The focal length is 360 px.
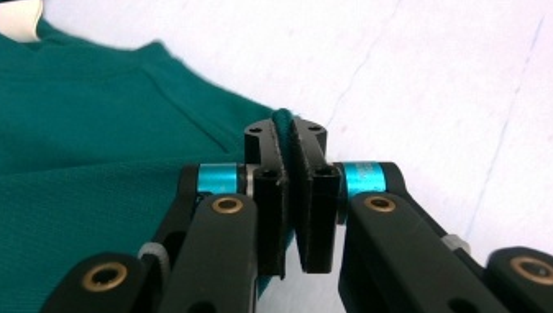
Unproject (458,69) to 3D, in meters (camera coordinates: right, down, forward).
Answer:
(0.092, -0.044, 0.188)

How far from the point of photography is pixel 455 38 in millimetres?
199

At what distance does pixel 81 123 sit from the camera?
16.4 cm

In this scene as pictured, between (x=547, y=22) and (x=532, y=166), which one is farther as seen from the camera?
(x=547, y=22)

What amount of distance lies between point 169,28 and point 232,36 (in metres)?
0.039

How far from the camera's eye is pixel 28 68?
7.21 inches

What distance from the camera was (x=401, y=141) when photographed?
167mm

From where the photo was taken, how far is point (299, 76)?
18.8 cm

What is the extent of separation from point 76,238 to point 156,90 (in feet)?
0.257

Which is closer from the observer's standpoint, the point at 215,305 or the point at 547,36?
the point at 215,305

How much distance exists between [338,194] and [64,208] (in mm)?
109

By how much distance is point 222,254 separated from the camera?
0.060 meters

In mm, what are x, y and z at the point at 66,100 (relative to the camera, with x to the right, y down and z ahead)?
(-105, -28, 172)

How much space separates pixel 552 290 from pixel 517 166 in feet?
0.392

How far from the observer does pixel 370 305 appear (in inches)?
2.75

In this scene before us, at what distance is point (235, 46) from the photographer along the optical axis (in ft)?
0.656

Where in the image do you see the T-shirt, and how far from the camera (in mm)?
[30,153], 157 mm

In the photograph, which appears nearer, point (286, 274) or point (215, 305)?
point (215, 305)
